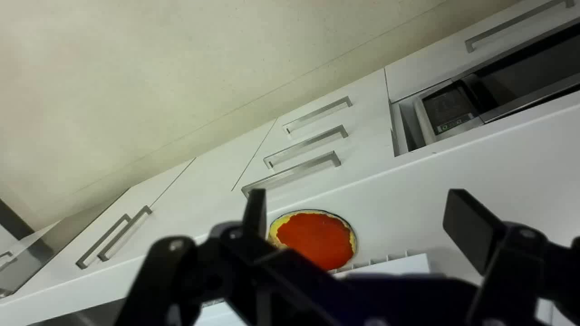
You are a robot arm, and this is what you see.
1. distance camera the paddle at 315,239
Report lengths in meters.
approx. 0.64 m
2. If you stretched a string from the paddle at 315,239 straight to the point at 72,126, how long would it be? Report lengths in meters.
approx. 1.75 m
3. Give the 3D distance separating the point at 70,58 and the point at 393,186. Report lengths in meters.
approx. 1.71 m
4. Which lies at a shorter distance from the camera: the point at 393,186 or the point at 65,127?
the point at 393,186
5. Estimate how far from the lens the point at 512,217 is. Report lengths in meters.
approx. 0.54 m
